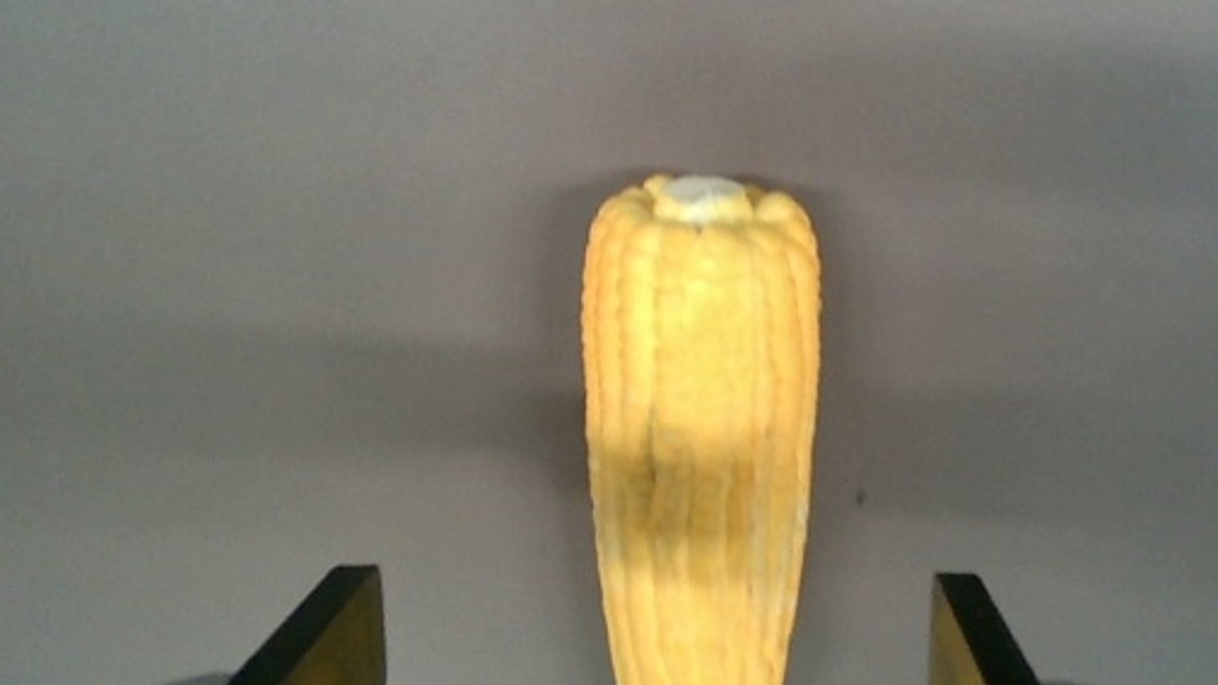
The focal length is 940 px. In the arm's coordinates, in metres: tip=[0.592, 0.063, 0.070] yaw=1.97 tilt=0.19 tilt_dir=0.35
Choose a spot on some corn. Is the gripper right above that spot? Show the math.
Corn: pixel (703, 264)
Spot straight below the gripper: (674, 501)
Offset right in the picture ≈ 0.007 m
Offset up in the picture ≈ 0.050 m
Picture right, in the arm's axes = (cos(yaw), sin(yaw)) = (cos(1.97), sin(1.97)) = (-0.389, 0.921)
Picture up, in the arm's axes = (-sin(yaw), cos(yaw)) = (-0.921, -0.389)
Move = offset right × picture right + offset up × picture up = 0.007 × (-0.389, 0.921) + 0.050 × (-0.921, -0.389) = (-0.049, -0.013) m
Goal = tip + move = (0.592, 0.063) + (-0.049, -0.013) = (0.543, 0.050) m
Distance to move = √((-0.049)² + (-0.013)²) = 0.051 m
Lined up (within 0.02 m)? 0.051 ≥ 0.02, so no
